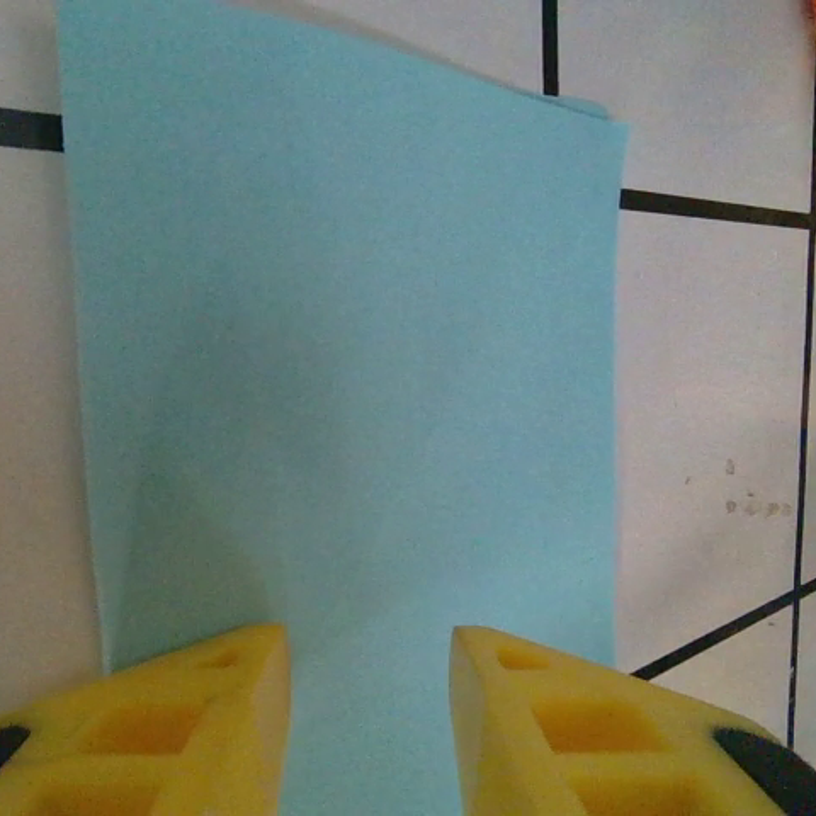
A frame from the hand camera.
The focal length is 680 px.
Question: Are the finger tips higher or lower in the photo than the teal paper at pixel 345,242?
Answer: The finger tips are lower in the photo.

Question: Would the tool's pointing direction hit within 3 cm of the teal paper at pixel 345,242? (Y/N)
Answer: N.

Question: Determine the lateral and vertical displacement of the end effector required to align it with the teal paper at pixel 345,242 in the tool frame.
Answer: The gripper should go 0.1 in to the left and 2.0 in up.

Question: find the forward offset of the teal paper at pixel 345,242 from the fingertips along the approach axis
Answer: About 1.1 in along the axis.

